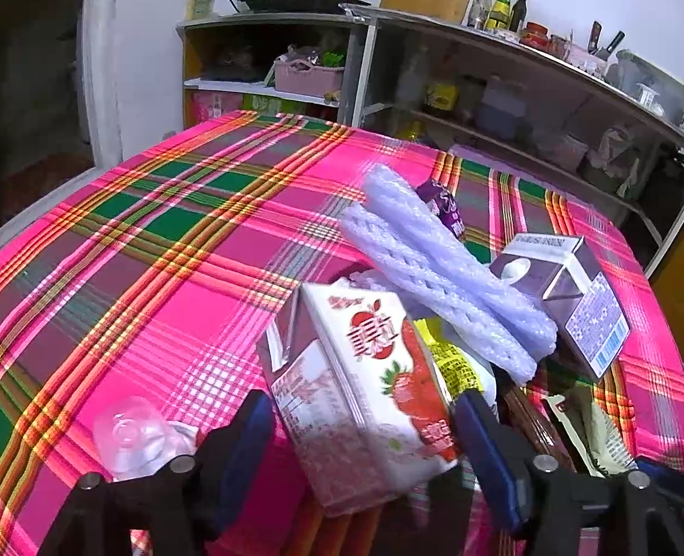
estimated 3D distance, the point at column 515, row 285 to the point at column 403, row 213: 6 centimetres
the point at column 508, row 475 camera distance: 6 centimetres
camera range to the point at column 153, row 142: 112 centimetres
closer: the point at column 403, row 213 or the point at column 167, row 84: the point at column 403, row 213
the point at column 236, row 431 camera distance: 8 centimetres
